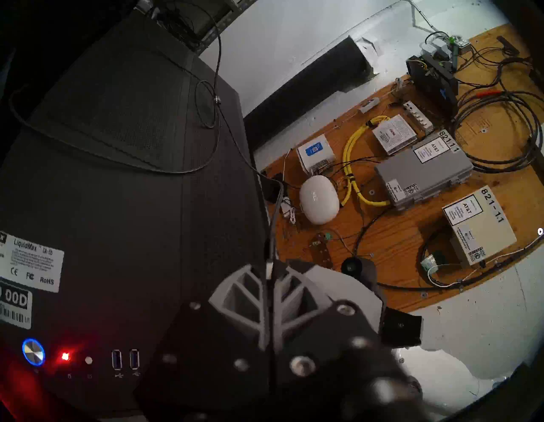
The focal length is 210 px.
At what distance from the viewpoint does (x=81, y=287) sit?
0.121m

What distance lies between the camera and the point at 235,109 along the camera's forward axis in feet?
1.613

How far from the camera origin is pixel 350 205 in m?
1.120

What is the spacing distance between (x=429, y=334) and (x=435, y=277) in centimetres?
25.8

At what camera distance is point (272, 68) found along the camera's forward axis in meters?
1.452

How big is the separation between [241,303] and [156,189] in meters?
0.179

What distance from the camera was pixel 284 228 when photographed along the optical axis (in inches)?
53.35

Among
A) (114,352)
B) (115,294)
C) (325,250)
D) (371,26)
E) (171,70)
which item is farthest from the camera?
(371,26)

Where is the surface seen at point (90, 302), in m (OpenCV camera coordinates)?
(-0.127, 0.066, 0.122)

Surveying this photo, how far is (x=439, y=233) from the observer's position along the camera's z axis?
0.812 metres

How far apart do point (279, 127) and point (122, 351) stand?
5.637ft

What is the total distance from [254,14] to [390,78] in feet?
3.214

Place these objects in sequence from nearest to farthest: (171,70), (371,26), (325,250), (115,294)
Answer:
(115,294) → (171,70) → (325,250) → (371,26)

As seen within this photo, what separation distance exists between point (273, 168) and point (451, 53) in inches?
55.65

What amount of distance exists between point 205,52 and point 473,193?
1.690 m

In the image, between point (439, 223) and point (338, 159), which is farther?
point (338, 159)

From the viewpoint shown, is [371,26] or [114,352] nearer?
[114,352]

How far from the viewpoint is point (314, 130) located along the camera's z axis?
1.515 metres

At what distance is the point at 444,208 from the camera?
2.441 ft

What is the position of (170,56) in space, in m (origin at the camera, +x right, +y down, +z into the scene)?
(-0.194, -0.297, 0.353)

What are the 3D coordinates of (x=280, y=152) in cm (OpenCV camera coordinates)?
(8.4, -45.9, 165.8)

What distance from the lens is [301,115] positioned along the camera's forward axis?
1610 mm

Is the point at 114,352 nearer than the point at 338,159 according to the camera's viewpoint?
Yes
